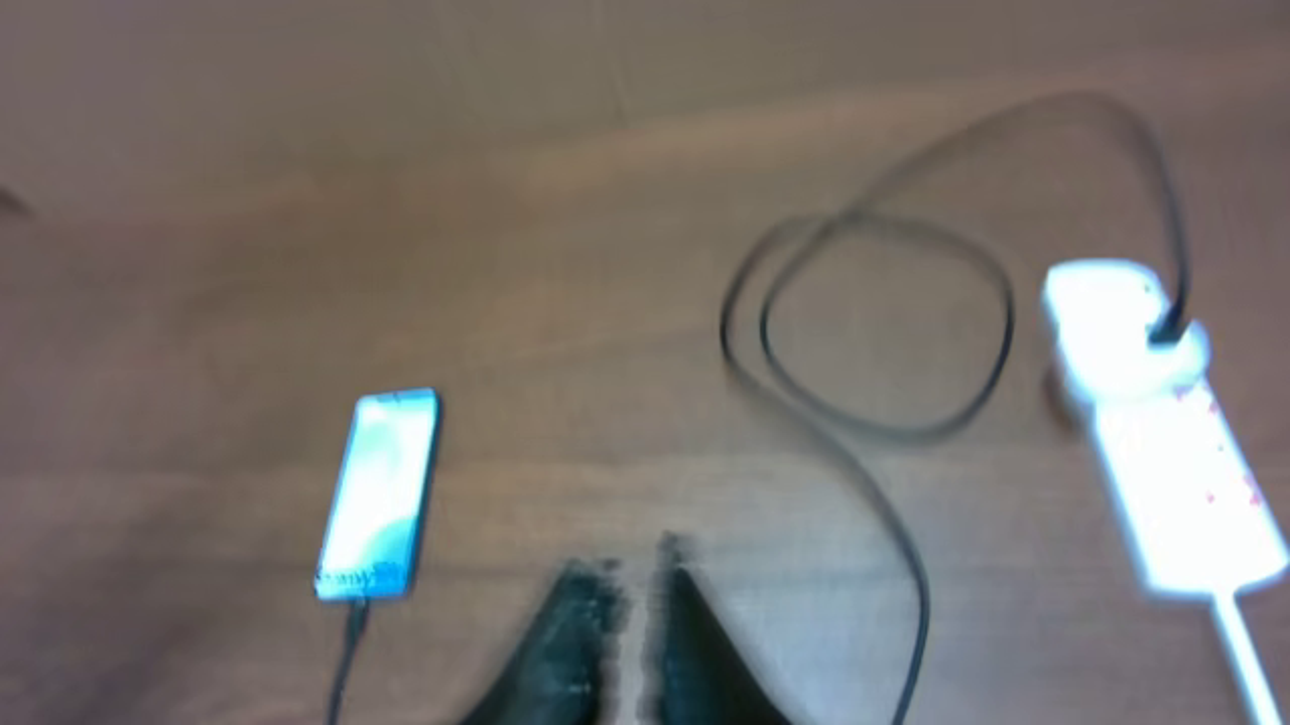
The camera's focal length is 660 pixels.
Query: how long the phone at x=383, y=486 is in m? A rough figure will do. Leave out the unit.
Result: 0.16
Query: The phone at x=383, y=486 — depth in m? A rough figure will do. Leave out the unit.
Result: 0.49
